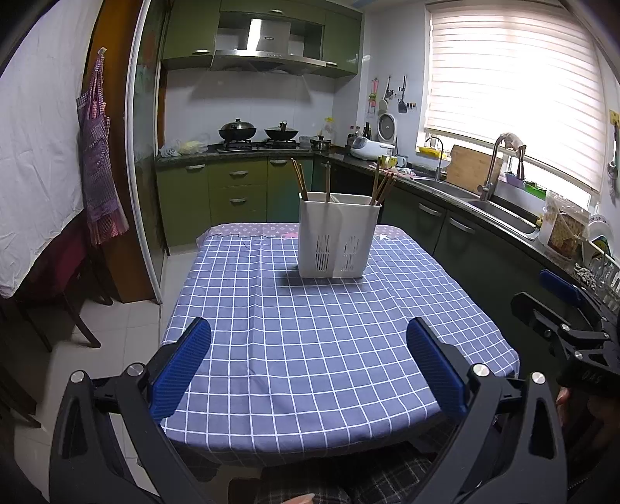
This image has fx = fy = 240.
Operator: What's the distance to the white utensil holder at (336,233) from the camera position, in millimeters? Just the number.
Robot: 425
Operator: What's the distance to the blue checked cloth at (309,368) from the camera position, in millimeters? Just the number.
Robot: 292
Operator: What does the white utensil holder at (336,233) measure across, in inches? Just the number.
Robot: 5.4
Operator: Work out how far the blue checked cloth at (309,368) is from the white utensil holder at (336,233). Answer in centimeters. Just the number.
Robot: 23.7
